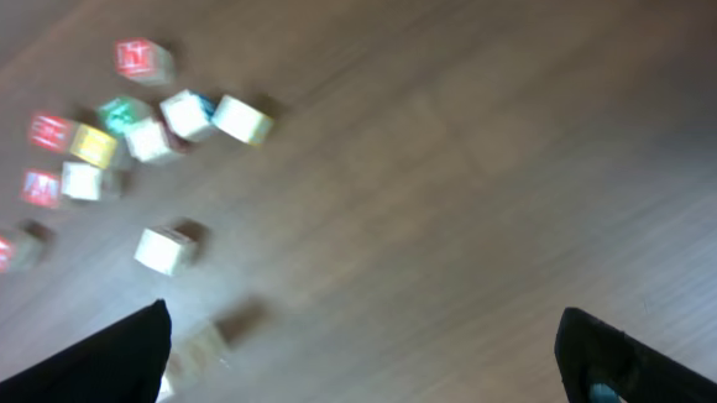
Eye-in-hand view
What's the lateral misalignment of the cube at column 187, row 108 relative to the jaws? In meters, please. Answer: Left: 0.158 m
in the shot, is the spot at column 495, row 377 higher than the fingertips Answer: No
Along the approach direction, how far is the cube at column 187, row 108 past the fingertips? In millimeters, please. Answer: About 276 mm
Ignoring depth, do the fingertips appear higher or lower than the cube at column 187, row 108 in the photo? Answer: Lower
